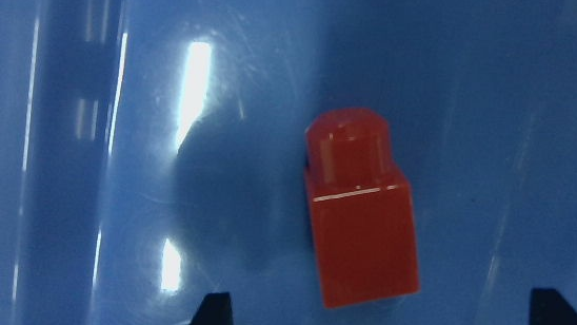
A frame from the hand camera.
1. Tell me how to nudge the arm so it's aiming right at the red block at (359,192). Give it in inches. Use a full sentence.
To aim the arm at the red block at (359,192), jog it 0.3 inches to the left and 1.6 inches up.
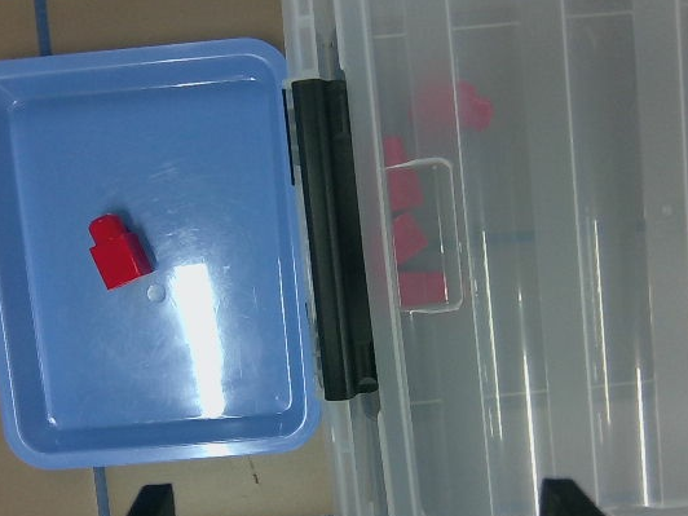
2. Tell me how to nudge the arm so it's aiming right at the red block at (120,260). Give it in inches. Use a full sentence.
To aim the arm at the red block at (120,260), jog it 6.5 inches to the left and 1.4 inches up.
